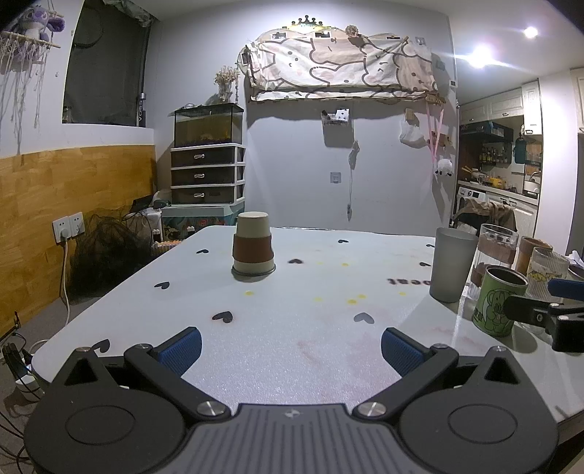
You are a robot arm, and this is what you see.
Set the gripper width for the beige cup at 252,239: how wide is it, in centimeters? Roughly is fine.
7 cm
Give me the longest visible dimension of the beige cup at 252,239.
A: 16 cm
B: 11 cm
B
